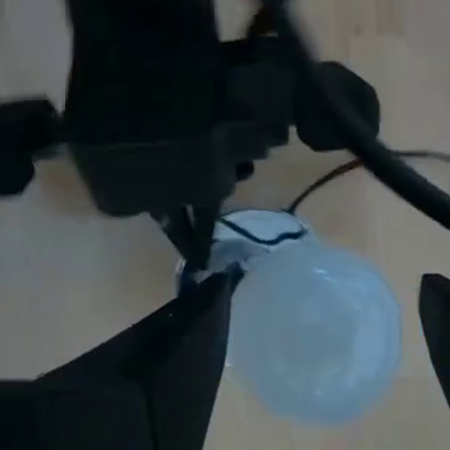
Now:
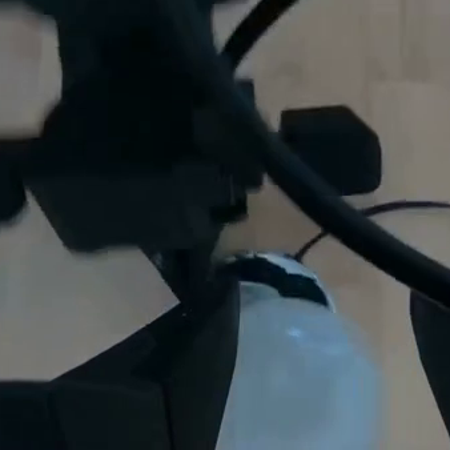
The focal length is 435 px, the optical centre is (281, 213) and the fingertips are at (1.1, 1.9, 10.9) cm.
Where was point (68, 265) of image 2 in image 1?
[69, 230]
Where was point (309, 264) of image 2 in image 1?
[301, 215]
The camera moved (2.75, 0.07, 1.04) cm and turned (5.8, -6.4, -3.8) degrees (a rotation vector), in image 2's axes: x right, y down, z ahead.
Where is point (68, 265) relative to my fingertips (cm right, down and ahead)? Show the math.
In image 1: (69, 230)
Lens distortion: small
Corrected for the turn = (69, 230) rotated by (-5.8, 6.4, 3.8) degrees = (123, 261)
Parallax in x = 123 - 68 = 55 px
Pixels from centre = 123 - 281 = -158 px
Depth = (focal length * move right - pixels from centre * move ahead) / parallax = (435 * 2.75 - (-158) * 1.04) / 55 = (1196.25 - (-164.32)) / 55 = 1360.57 / 55 = 24.7 cm
Right of the camera = (x - centre x) * depth / focal length = (68 - 281) * 24.7 / 435 = -12.1 cm
Down from the camera = (y - centre y) * depth / focal length = (265 - 213) * 24.7 / 435 = 3.0 cm
Offset = (right, down, depth) - fingertips = (-12.1, 3.0, 24.7) - (1.1, 1.9, 10.9) = (-13.2, 1.1, 13.8) cm
Between the fingers? no
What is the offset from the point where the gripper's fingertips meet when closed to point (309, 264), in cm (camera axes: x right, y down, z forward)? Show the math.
In image 1: (301, 215)
Lens distortion: small
Corrected for the turn = (301, 215) rotated by (-5.8, 6.4, 3.8) degrees = (349, 262)
Parallax in x = 349 - 309 = 40 px
Pixels from centre = 349 - 281 = 68 px
Depth = (focal length * move right - pixels from centre * move ahead) / parallax = (435 * 2.75 - 68 * 1.04) / 40 = (1196.25 - 70.72) / 40 = 1125.53 / 40 = 28.1 cm
Right of the camera = (x - centre x) * depth / focal length = (309 - 281) * 28.1 / 435 = 1.8 cm
Down from the camera = (y - centre y) * depth / focal length = (264 - 213) * 28.1 / 435 = 3.3 cm
Offset = (right, down, depth) - fingertips = (1.8, 3.3, 28.1) - (1.1, 1.9, 10.9) = (0.7, 1.4, 17.2) cm
Between the fingers? no
